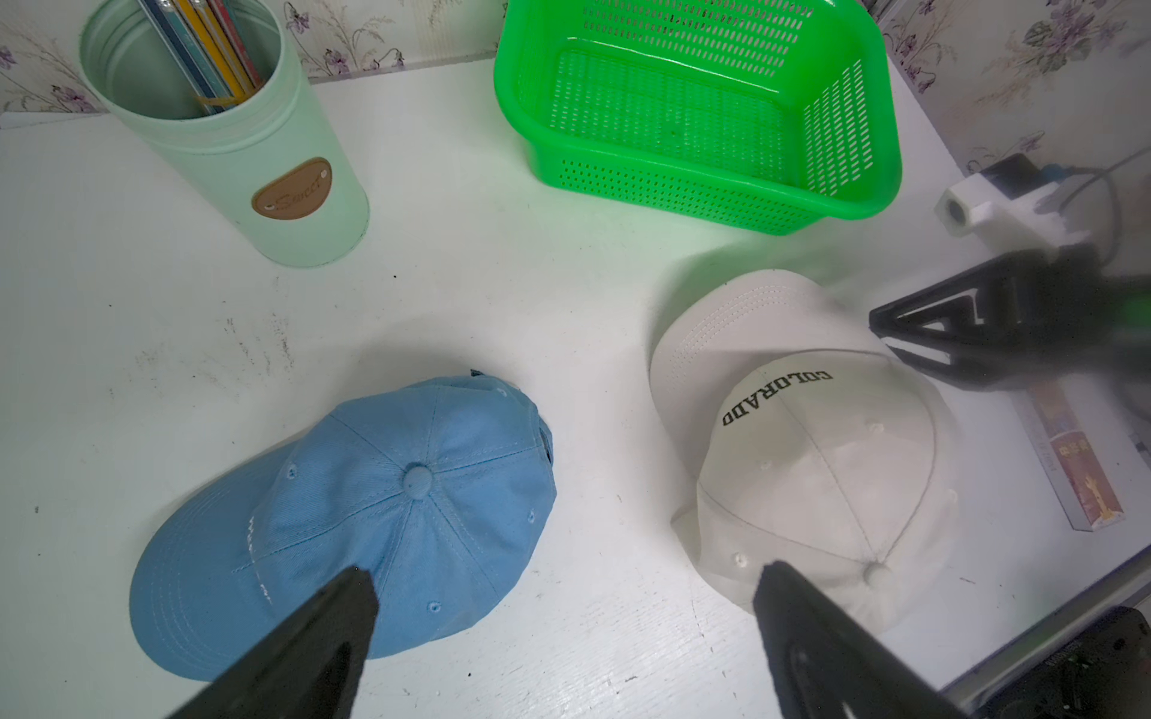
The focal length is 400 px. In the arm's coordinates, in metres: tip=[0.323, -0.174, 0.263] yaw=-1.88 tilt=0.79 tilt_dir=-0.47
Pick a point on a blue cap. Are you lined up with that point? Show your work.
Blue cap: pixel (413, 490)
Where the gripper would land if it went straight down: (527, 524)
Gap right in the picture ≈ -0.064 m
Gap up in the picture ≈ 0.020 m
Picture right, in the arm's axes = (cos(yaw), sin(yaw)) = (cos(-1.88), sin(-1.88)) = (-0.304, -0.953)
Picture up, in the arm's axes = (-sin(yaw), cos(yaw)) = (0.953, -0.304)
Move = gap right * picture right + gap up * picture up = -0.064 * (-0.304, -0.953) + 0.020 * (0.953, -0.304) = (0.039, 0.055) m
Goal = tip + move = (0.323, -0.174) + (0.039, 0.055) = (0.362, -0.119) m
Length of the move = sqrt(0.039^2 + 0.055^2) = 0.067 m
Lined up (within 0.02 m)? 0.067 >= 0.02, so no
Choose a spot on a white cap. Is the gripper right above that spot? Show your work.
White cap: pixel (813, 432)
Where the gripper would land if it went straight down: (527, 524)
Gap right in the picture ≈ 0.167 m
Gap up in the picture ≈ 0.049 m
Picture right, in the arm's axes = (cos(yaw), sin(yaw)) = (cos(-1.88), sin(-1.88)) = (-0.304, -0.953)
Picture up, in the arm's axes = (-sin(yaw), cos(yaw)) = (0.953, -0.304)
Move = gap right * picture right + gap up * picture up = 0.167 * (-0.304, -0.953) + 0.049 * (0.953, -0.304) = (-0.004, -0.174) m
Goal = tip + move = (0.323, -0.174) + (-0.004, -0.174) = (0.319, -0.348) m
Length of the move = sqrt((-0.004)^2 + (-0.174)^2) = 0.174 m
Lined up (within 0.02 m)? 0.174 >= 0.02, so no
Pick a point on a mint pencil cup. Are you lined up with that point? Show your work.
Mint pencil cup: pixel (261, 158)
Where the gripper would land if it went straight down: (527, 524)
Gap right in the picture ≈ -0.173 m
Gap up in the picture ≈ 0.206 m
Picture right, in the arm's axes = (cos(yaw), sin(yaw)) = (cos(-1.88), sin(-1.88)) = (-0.304, -0.953)
Picture up, in the arm's axes = (-sin(yaw), cos(yaw)) = (0.953, -0.304)
Move = gap right * picture right + gap up * picture up = -0.173 * (-0.304, -0.953) + 0.206 * (0.953, -0.304) = (0.249, 0.102) m
Goal = tip + move = (0.323, -0.174) + (0.249, 0.102) = (0.572, -0.072) m
Length of the move = sqrt(0.249^2 + 0.102^2) = 0.269 m
Lined up (within 0.02 m)? 0.269 >= 0.02, so no
